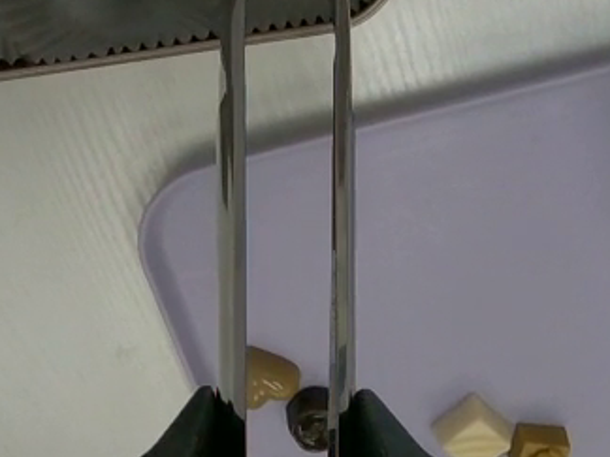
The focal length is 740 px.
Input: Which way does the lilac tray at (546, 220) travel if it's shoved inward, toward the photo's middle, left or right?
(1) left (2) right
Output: (1)
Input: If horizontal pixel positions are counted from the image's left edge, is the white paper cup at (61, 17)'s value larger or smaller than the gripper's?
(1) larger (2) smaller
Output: (2)
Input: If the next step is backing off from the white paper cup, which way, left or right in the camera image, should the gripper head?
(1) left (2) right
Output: (2)
